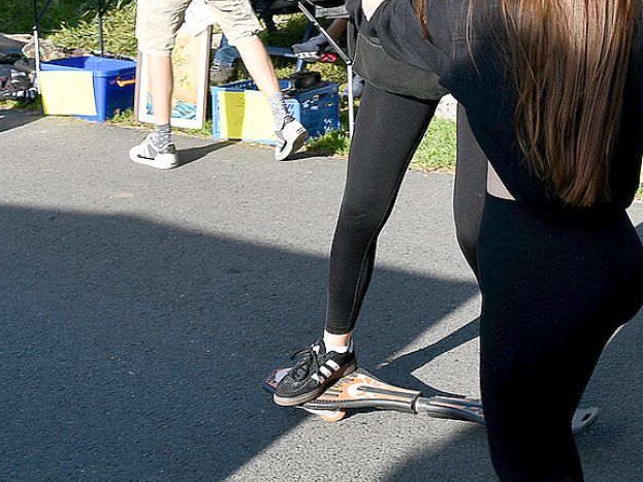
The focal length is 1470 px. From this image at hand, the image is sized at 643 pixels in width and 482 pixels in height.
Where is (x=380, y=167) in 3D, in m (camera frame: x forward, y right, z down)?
(4.07, 0.16, -0.20)

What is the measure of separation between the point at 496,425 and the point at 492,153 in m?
0.56

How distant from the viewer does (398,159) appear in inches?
160

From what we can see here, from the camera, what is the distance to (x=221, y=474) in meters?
4.16

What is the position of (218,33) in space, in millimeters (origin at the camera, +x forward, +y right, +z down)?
(8663, -614, -1233)

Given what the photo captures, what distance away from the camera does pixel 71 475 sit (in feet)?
13.6

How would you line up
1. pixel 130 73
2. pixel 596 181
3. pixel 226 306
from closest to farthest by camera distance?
pixel 596 181, pixel 226 306, pixel 130 73

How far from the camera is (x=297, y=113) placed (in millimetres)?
7439

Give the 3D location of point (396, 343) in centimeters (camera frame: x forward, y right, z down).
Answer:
(504, 25, 35)

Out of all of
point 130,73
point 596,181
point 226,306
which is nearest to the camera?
point 596,181

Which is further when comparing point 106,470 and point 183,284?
point 183,284

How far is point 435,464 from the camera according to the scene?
4.19m

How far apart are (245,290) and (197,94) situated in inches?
99.8

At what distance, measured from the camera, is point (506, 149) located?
280 centimetres

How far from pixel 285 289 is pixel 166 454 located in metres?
1.39

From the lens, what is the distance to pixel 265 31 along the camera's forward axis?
31.3 feet

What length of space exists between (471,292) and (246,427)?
136cm

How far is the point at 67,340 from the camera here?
5115 millimetres

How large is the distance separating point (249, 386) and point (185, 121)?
3.44 meters

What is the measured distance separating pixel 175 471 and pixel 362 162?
103 centimetres

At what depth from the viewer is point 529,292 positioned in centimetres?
283

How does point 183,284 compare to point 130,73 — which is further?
point 130,73
